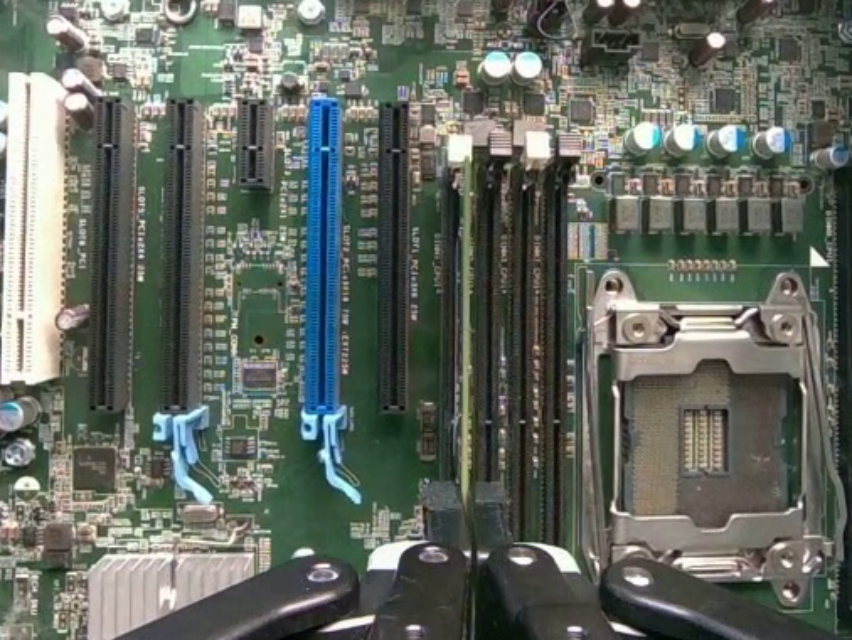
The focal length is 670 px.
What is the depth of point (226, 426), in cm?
19.7
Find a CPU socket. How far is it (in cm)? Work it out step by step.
Location: (702, 425)
Edges: (581, 435), (830, 440)
Apparent size = √((830 - 581)² + (440 - 435)²) = 249 px
Real size ≈ 7.9 cm
Depth = focal length · real size / apparent size = 670 · 7.9 / 249 = 21.3 cm
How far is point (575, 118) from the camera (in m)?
0.206
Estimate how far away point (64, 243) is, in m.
0.195
